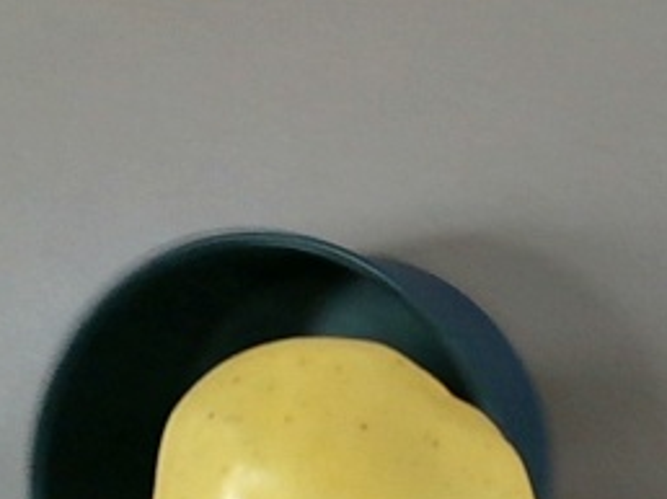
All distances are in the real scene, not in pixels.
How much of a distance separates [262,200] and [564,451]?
153 mm

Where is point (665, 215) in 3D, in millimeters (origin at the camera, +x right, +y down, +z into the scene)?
(116, -12, 341)

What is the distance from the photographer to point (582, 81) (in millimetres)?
355

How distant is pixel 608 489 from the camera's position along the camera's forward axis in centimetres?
34.4

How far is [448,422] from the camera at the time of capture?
14.5 centimetres

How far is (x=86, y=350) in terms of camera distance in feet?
1.079

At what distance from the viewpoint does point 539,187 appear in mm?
359

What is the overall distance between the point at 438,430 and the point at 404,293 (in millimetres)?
150

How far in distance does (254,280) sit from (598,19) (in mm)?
154

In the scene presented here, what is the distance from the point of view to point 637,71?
0.347 metres

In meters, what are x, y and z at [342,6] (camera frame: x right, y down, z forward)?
(0.005, -0.094, 0.393)

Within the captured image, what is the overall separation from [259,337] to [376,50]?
0.388 ft

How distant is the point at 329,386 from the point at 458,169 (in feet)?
0.776

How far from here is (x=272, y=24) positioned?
40.5cm

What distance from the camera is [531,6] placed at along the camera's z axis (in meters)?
0.363

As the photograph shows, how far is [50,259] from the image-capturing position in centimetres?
44.4

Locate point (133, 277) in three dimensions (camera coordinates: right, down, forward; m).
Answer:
(-0.062, 0.009, 0.322)
